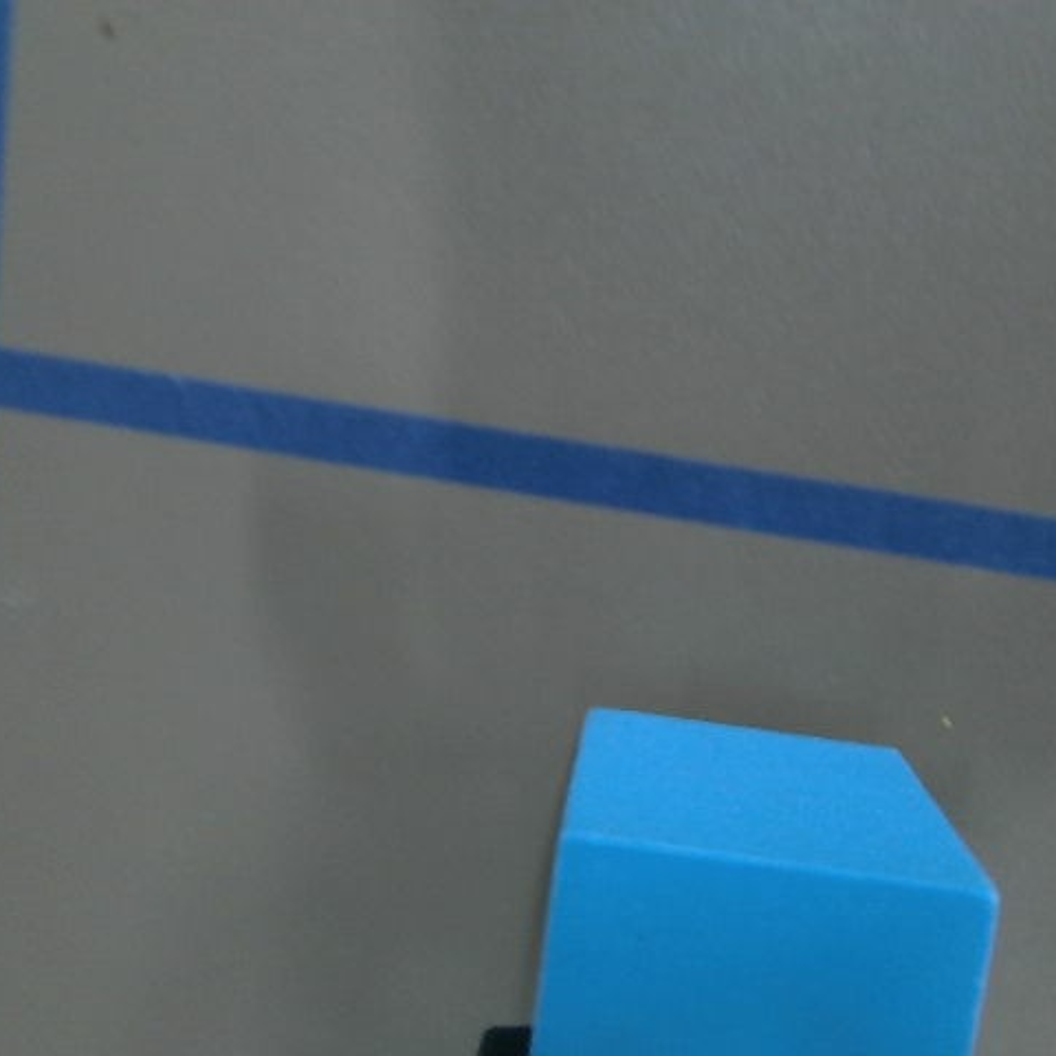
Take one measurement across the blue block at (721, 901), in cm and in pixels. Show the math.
Real size ≈ 5.2 cm
Endpoints: (552, 880), (993, 936)
Apparent size = sqrt((993 - 552)^2 + (936 - 880)^2) = 445 px
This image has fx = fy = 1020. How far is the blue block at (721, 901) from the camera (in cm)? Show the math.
Distance = focal length * real size / apparent size = 1020 * 5.2 / 445 = 11.9 cm
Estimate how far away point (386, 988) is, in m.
0.20
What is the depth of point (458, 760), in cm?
19.7
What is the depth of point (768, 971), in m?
0.12
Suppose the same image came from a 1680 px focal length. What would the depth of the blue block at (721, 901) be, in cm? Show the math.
Distance = focal length * real size / apparent size = 1680 * 5.2 / 445 = 19.6 cm
